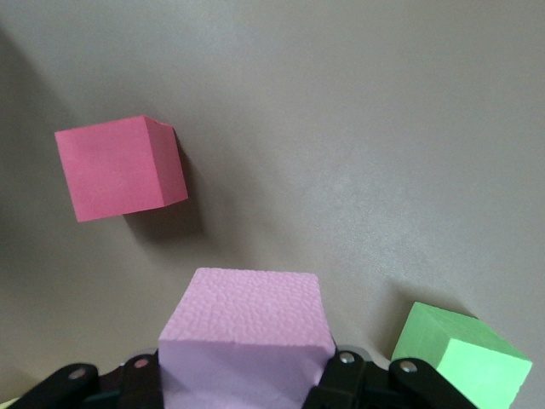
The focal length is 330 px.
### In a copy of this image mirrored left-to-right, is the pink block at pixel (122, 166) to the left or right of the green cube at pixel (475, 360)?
right

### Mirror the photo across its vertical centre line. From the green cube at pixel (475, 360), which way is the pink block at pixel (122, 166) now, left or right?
right

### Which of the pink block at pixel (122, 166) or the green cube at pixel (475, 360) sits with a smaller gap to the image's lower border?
the green cube

